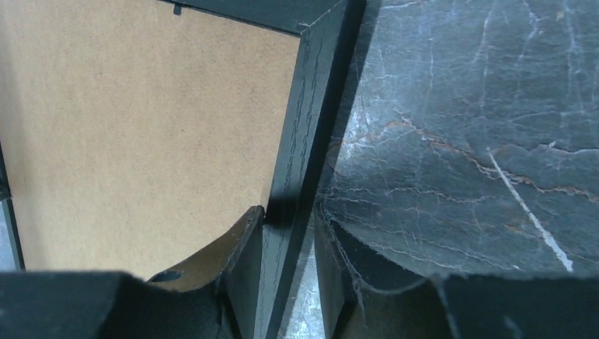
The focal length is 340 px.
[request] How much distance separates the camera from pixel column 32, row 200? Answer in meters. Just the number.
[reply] 0.310
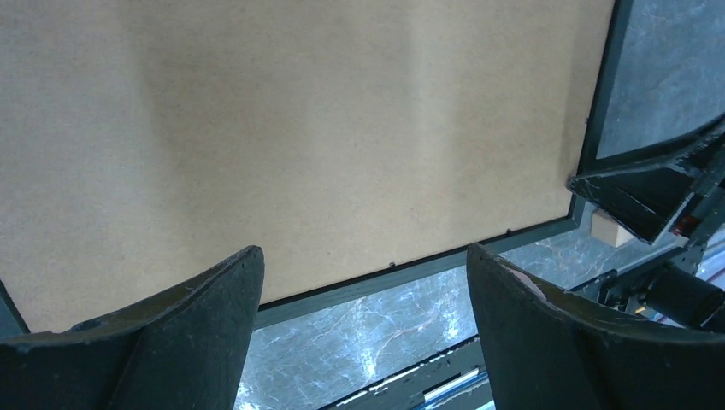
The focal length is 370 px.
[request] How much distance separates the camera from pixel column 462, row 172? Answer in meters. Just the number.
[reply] 0.278
